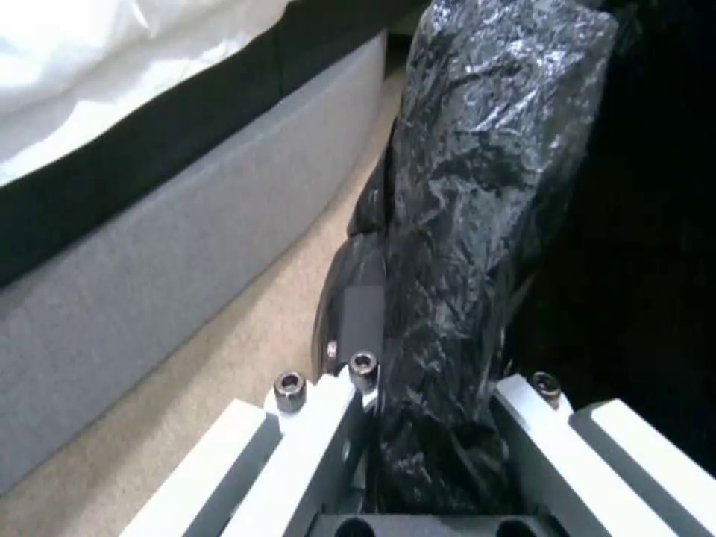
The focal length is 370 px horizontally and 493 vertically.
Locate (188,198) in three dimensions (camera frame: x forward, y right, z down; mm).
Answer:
(464, -219, -71)

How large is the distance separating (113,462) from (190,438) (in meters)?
0.086

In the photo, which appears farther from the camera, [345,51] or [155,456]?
[345,51]

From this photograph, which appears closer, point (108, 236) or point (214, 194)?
point (108, 236)

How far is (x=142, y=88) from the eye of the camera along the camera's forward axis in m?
0.344

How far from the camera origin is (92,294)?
0.402 metres

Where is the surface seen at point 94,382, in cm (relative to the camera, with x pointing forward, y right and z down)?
(43.7, -32.1, 10.0)

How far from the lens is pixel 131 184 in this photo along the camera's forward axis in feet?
1.306

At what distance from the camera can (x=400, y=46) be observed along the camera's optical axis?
141.9 cm

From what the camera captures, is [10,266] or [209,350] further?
[209,350]

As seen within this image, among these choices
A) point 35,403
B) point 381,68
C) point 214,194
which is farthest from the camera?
point 381,68

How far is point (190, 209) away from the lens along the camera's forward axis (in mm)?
472

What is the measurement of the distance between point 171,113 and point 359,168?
500 mm

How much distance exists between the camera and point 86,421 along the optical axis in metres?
0.447

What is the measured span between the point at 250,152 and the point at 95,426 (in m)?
0.333

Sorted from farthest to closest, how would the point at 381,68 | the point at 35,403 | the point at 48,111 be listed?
the point at 381,68, the point at 35,403, the point at 48,111

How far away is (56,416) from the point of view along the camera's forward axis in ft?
1.359

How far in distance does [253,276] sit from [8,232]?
32.5cm

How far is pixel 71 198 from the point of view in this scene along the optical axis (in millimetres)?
347

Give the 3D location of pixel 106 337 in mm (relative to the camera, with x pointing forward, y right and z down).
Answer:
(432, -303, 59)

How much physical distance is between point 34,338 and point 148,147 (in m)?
0.186

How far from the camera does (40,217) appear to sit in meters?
0.329

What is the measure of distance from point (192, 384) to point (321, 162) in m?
0.372
